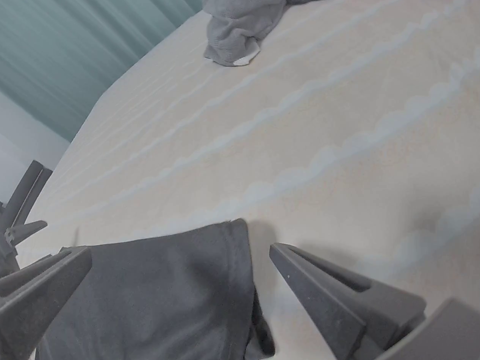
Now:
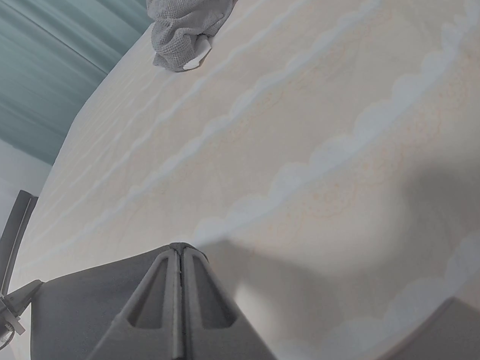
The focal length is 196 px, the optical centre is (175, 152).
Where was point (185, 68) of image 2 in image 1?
[235, 63]
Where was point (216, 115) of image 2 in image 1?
[266, 106]
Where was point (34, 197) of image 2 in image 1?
[46, 169]
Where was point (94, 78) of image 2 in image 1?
[125, 61]
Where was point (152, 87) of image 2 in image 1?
[198, 76]
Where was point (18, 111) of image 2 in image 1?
[44, 84]
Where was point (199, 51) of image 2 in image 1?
[249, 51]
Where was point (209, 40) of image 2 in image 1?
[258, 43]
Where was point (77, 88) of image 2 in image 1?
[105, 70]
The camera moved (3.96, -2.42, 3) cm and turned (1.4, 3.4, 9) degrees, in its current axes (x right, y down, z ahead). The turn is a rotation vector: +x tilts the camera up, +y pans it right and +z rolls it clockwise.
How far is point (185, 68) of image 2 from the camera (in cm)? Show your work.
Same point in image 1: (235, 63)
Lens distortion: too large to triangulate
Depth by eye ≈ 25.2 cm
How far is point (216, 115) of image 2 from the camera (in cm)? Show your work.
Same point in image 1: (266, 106)
Lens distortion: too large to triangulate
Depth by eye ≈ 16.6 cm
